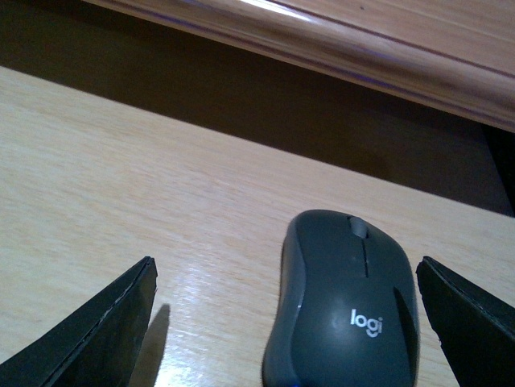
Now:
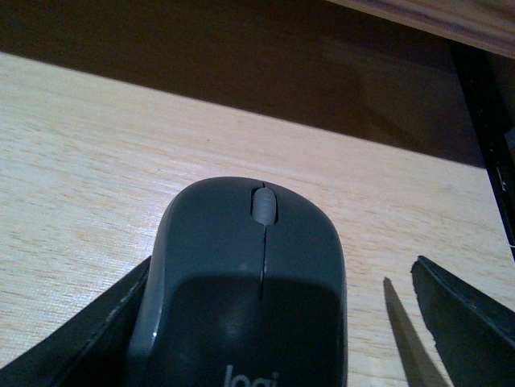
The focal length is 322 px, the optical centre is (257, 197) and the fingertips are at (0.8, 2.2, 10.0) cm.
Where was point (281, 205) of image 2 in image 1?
[368, 228]
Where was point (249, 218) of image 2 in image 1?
[351, 233]
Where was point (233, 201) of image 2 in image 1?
[337, 222]
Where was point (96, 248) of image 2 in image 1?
[237, 251]
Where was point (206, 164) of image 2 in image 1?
[303, 201]
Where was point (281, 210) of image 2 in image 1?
[369, 231]
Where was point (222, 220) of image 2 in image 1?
[332, 232]
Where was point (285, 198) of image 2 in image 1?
[368, 223]
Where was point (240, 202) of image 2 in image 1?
[342, 224]
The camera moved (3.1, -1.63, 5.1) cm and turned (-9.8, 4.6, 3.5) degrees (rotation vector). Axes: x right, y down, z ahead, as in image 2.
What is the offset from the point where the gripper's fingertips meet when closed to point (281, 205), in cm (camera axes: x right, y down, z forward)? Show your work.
Same point in image 1: (368, 228)
Lens distortion: small
Corrected for the turn = (368, 228) rotated by (9.8, -4.6, -3.5) degrees = (340, 167)
Parallax in x = 340 - 281 = 59 px
Pixels from centre = 340 - 257 = 83 px
Depth = (focal length · move right - pixels from centre · move ahead) / parallax = (322 · 3.1 - 83 · 5.1) / 59 = (998.2 - 423.3) / 59 = 574.9 / 59 = 9.7 cm
Right of the camera = (x - centre x) · depth / focal length = (281 - 257) · 9.7 / 322 = 0.7 cm
Down from the camera = (y - centre y) · depth / focal length = (205 - 197) · 9.7 / 322 = 0.2 cm
From the fingertips = (right, down, depth) - fingertips = (0.7, 0.2, 9.7) - (0.8, 2.2, 10.0) = (-0.1, -2.0, -0.3) cm
Between the fingers? no
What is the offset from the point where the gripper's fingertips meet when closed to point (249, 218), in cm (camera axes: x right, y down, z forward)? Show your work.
Same point in image 1: (351, 233)
Lens distortion: small
Corrected for the turn = (351, 233) rotated by (9.8, -4.6, -3.5) degrees = (324, 173)
Parallax in x = 324 - 249 = 75 px
Pixels from centre = 324 - 257 = 67 px
Depth = (focal length · move right - pixels from centre · move ahead) / parallax = (322 · 3.1 - 67 · 5.1) / 75 = (998.2 - 341.7) / 75 = 656.5 / 75 = 8.8 cm
Right of the camera = (x - centre x) · depth / focal length = (249 - 257) · 8.8 / 322 = -0.2 cm
Down from the camera = (y - centre y) · depth / focal length = (218 - 197) · 8.8 / 322 = 0.6 cm
From the fingertips = (right, down, depth) - fingertips = (-0.2, 0.6, 8.8) - (0.8, 2.2, 10.0) = (-1.0, -1.6, -1.2) cm
Between the fingers? no
